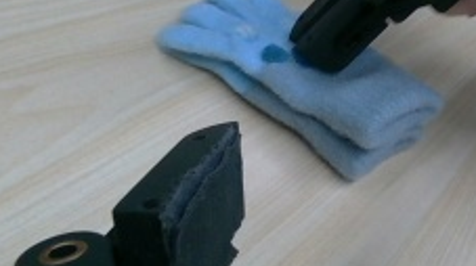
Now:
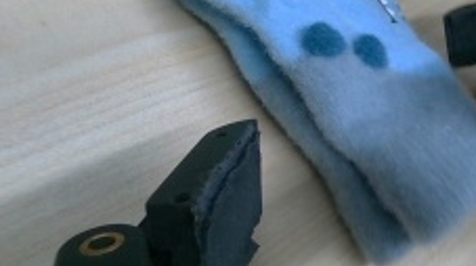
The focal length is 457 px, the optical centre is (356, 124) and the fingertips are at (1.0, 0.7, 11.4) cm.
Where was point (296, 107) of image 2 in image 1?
[271, 97]
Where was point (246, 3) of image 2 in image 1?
[222, 47]
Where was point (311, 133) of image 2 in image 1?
[283, 108]
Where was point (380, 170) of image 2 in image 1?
[328, 112]
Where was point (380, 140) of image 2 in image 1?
[323, 96]
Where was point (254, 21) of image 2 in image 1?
[229, 55]
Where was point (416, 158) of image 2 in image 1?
[345, 97]
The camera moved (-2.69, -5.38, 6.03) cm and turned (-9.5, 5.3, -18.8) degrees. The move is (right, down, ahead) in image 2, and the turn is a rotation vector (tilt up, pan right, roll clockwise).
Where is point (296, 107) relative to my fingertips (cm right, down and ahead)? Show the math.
Match in image 1: (271, 97)
Lens distortion: small
Corrected for the turn = (271, 97) rotated by (9.5, -5.3, 18.8) degrees = (251, -15)
Disparity in y = -15 − 107 = -122 px
Pixels from centre = -15 − 124 = -139 px
Depth = (focal length × move down − pixels from centre × move ahead) / disparity = (457 × (-5.38) − (-139) × 6.03) / (-122) = (-2458.66 − (-838.17)) / (-122) = -1620.49 / (-122) = 13.3 cm
Right of the camera = (x − centre x) × depth / focal length = (296 − 356) × 13.3 / 457 = -1.7 cm
Down from the camera = (y − centre y) × depth / focal length = (107 − 124) × 13.3 / 457 = -0.5 cm
Offset = (right, down, depth) − fingertips = (-1.7, -0.5, 13.3) − (1.0, 0.7, 11.4) = (-2.7, -1.2, 1.9) cm
Between the fingers? no
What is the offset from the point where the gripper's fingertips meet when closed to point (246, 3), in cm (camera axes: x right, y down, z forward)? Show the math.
Match in image 1: (222, 47)
Lens distortion: small
Corrected for the turn = (222, 47) rotated by (9.5, -5.3, 18.8) degrees = (215, -87)
Disparity in y = -87 − 3 = -90 px
Pixels from centre = -87 − 124 = -211 px
Depth = (focal length × move down − pixels from centre × move ahead) / disparity = (457 × (-5.38) − (-211) × 6.03) / (-90) = (-2458.66 − (-1272.33)) / (-90) = -1186.33 / (-90) = 13.2 cm
Right of the camera = (x − centre x) × depth / focal length = (246 − 356) × 13.2 / 457 = -3.2 cm
Down from the camera = (y − centre y) × depth / focal length = (3 − 124) × 13.2 / 457 = -3.5 cm
Offset = (right, down, depth) − fingertips = (-3.2, -3.5, 13.2) − (1.0, 0.7, 11.4) = (-4.2, -4.2, 1.8) cm
Between the fingers? no
